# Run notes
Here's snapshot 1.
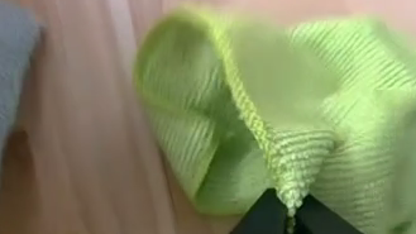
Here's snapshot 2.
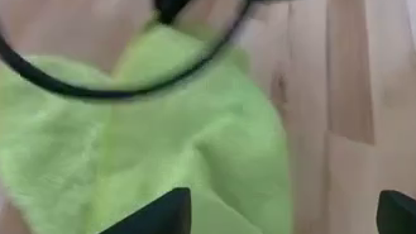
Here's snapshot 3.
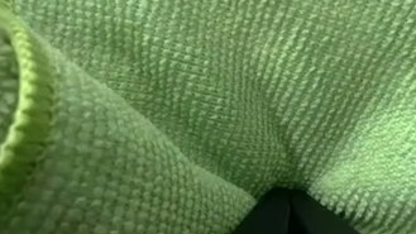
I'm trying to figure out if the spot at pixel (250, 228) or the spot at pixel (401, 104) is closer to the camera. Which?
the spot at pixel (250, 228)
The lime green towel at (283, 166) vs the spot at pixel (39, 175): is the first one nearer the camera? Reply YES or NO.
NO
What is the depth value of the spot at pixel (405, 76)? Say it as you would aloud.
eleven centimetres
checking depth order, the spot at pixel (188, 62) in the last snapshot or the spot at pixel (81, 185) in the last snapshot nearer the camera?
the spot at pixel (81, 185) in the last snapshot
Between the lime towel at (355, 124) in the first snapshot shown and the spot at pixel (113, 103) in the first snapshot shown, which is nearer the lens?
the lime towel at (355, 124) in the first snapshot shown
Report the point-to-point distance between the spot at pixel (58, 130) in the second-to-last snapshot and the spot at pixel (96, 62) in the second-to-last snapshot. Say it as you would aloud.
six centimetres
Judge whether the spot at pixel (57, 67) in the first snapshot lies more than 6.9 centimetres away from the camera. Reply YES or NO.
YES
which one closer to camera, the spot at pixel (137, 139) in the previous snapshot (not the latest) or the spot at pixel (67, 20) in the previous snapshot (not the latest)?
the spot at pixel (137, 139) in the previous snapshot (not the latest)
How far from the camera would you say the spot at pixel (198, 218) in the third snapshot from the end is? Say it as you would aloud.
sixteen centimetres
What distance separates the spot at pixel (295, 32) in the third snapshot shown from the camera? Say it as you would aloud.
eleven centimetres
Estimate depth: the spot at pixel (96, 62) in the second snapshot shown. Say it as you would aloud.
twenty-nine centimetres
